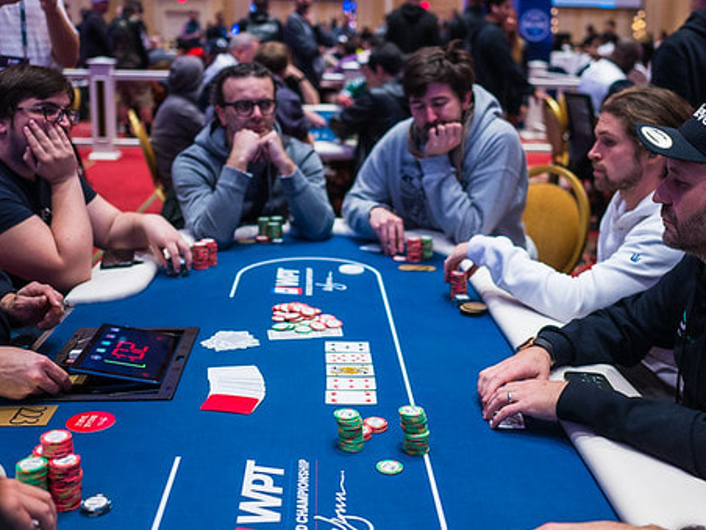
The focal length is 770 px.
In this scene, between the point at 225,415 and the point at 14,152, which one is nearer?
the point at 225,415

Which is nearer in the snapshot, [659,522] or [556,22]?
[659,522]

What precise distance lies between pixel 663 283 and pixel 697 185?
0.38 meters

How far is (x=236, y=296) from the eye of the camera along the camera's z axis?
2248 millimetres

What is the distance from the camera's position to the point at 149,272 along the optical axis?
2409mm

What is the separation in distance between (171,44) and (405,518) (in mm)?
16146

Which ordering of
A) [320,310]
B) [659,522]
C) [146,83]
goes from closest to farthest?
1. [659,522]
2. [320,310]
3. [146,83]

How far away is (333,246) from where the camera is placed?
2893 mm

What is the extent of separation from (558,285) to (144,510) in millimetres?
1260

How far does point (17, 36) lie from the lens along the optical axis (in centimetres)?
286

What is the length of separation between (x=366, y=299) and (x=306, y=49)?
20.2 feet

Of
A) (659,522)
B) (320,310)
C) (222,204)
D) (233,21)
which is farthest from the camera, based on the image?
(233,21)

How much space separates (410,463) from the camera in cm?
138

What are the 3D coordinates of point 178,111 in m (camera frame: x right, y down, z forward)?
(-1.03, -0.91, 4.57)

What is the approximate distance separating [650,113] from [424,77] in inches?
36.9

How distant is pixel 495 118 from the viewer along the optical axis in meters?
3.08

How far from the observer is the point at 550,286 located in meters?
2.07

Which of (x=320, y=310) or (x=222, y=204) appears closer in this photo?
(x=320, y=310)

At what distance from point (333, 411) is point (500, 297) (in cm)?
84

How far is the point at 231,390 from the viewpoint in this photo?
1.65m

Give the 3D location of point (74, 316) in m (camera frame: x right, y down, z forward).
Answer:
(-0.74, 0.13, 2.08)

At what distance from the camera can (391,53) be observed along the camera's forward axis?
17.5 feet

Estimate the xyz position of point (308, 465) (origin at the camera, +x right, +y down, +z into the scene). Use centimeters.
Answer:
(-8, 34, 136)
